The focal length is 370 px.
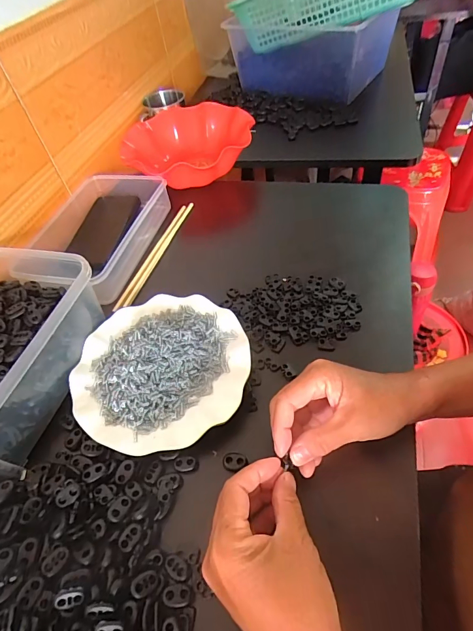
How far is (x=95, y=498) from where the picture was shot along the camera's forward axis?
0.315 meters

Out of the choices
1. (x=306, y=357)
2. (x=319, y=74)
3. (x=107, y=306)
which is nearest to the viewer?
(x=306, y=357)

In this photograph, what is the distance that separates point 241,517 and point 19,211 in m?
0.482

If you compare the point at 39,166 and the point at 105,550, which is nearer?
the point at 105,550

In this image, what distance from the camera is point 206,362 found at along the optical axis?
0.392 m

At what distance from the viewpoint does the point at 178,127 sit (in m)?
0.715

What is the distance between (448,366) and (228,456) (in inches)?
8.23

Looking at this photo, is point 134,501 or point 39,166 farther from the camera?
point 39,166

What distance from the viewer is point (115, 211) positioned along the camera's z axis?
25.22 inches

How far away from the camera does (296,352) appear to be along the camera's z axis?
1.315ft

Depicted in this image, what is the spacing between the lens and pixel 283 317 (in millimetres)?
427

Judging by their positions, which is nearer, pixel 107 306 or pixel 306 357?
pixel 306 357

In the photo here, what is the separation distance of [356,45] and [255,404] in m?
0.654

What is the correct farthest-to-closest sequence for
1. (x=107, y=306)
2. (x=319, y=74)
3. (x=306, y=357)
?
(x=319, y=74), (x=107, y=306), (x=306, y=357)

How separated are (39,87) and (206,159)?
11.24 inches

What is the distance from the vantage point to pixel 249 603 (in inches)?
8.56

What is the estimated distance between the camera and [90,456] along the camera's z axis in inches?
13.35

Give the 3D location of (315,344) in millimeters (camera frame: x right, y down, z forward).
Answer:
(86, 32, 404)

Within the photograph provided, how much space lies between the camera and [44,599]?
0.861 feet

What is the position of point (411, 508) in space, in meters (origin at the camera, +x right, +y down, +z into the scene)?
(0.194, 0.214, 0.411)

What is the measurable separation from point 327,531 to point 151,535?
0.213 metres

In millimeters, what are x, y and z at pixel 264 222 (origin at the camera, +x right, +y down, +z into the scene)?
(47, -152, 608)

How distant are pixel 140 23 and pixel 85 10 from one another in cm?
18.9
